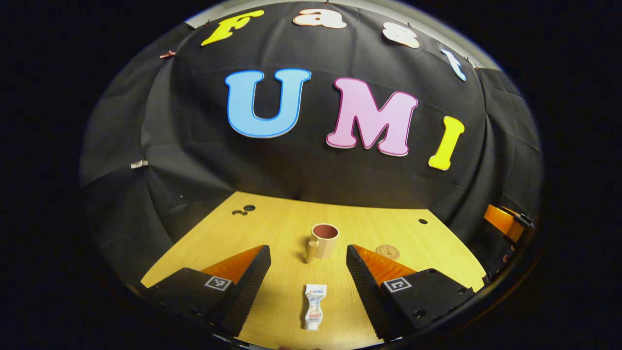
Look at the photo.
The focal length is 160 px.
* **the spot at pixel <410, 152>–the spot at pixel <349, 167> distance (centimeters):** 28.5
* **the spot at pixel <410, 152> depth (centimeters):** 55.5
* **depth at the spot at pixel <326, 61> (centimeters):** 41.0
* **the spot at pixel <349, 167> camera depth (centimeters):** 60.7
